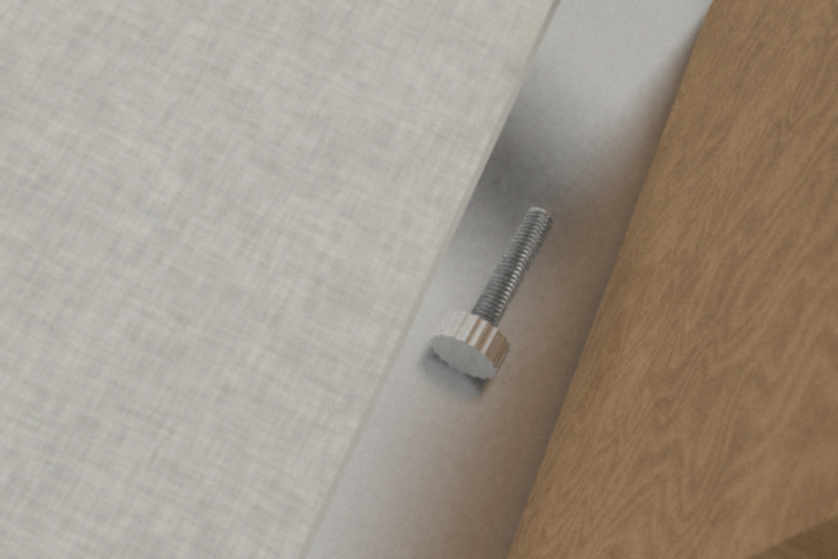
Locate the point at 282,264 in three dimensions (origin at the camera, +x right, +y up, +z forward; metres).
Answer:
(-0.109, 0.012, 1.089)

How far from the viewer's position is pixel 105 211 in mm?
1080

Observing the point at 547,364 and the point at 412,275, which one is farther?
the point at 412,275

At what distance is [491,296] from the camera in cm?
35.5

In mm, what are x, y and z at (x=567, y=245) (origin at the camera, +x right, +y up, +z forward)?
(41, 9, 379)

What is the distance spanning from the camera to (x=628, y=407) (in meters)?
0.28

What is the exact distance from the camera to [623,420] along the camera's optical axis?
0.27 metres

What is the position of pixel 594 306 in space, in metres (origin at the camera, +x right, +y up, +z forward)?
(0.048, -0.007, 0.373)

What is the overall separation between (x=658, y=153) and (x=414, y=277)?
0.72 meters

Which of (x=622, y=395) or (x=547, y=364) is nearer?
(x=622, y=395)

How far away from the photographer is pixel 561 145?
15.37 inches

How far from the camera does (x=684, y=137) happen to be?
354 millimetres

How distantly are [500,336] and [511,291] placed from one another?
0.02m

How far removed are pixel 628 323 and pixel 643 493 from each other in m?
0.09

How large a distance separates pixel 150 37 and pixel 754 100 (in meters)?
0.93

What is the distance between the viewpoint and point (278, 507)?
1.02 meters

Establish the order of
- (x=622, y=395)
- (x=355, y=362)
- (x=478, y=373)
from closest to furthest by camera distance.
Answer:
1. (x=622, y=395)
2. (x=478, y=373)
3. (x=355, y=362)

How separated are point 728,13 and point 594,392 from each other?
120 mm

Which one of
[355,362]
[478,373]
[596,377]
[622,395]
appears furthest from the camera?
[355,362]

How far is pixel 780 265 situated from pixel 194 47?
990 millimetres

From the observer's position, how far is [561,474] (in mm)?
317

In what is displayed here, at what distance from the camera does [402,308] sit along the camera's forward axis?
1.09 meters

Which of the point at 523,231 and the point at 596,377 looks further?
the point at 523,231
